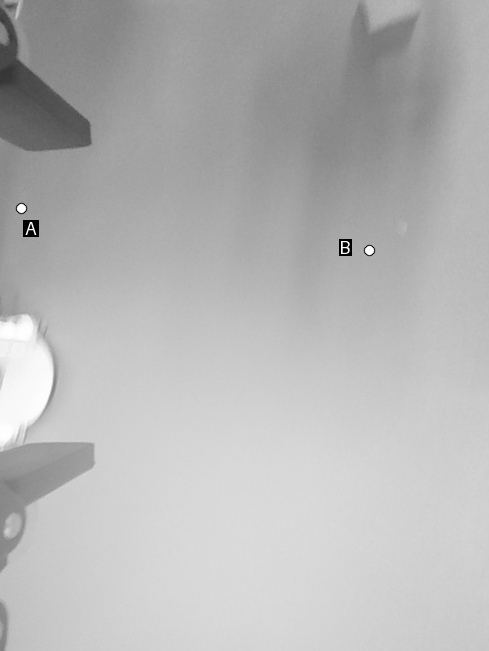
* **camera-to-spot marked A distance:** 87.3 centimeters
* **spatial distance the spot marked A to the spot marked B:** 61.0 centimeters
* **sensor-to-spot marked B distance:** 60.0 centimeters
